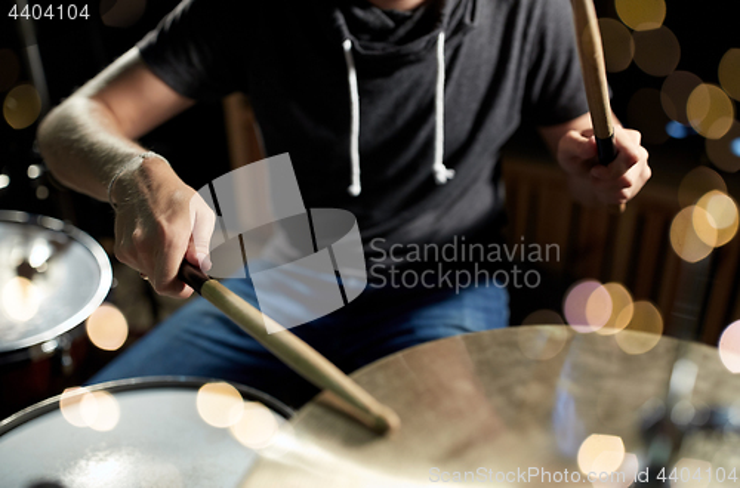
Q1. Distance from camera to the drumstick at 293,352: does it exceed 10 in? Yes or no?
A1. Yes.

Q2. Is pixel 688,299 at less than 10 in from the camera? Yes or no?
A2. No.

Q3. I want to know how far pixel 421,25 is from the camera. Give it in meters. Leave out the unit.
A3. 0.931

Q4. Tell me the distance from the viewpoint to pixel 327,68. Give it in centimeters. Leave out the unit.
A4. 94.3

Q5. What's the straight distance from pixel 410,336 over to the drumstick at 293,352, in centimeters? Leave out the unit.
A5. 32.0

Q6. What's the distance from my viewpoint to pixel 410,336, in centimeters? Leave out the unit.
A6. 93.7

